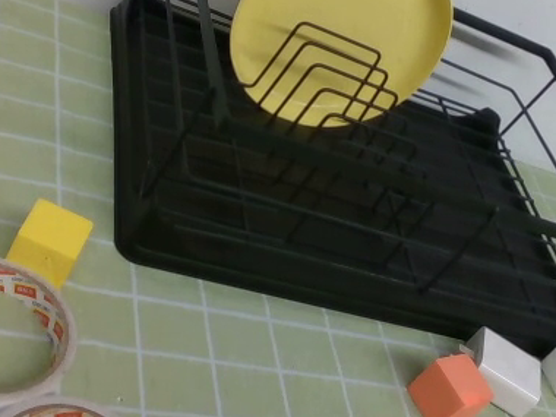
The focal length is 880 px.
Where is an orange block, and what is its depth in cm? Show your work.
Pixel: (451, 391)
Endpoints: (420, 410), (480, 373)
Size in pixels = sqrt((480 - 420)^2 + (410 - 373)^2) = 70 px
Physical size: about 4.8 cm
Distance = focal length * physical size / size in pixels = 880 * 4.8 / 70 = 60.3 cm
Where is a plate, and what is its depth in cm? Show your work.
Pixel: (341, 25)
Endpoints: (231, 28), (449, 28)
Size in pixels = 449 - 231 = 218 px
Physical size: about 18.6 cm
Distance = focal length * physical size / size in pixels = 880 * 18.6 / 218 = 75.1 cm
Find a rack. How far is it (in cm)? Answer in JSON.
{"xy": [392, 211], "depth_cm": 75.7}
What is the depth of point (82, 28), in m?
0.733
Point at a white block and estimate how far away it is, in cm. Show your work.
Pixel: (509, 369)
Endpoints: (474, 355), (538, 397)
Size in pixels = sqrt((538 - 474)^2 + (397 - 355)^2) = 77 px
Physical size: about 5.5 cm
Distance = focal length * physical size / size in pixels = 880 * 5.5 / 77 = 62.9 cm
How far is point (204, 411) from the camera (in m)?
0.517
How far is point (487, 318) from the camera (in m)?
0.686
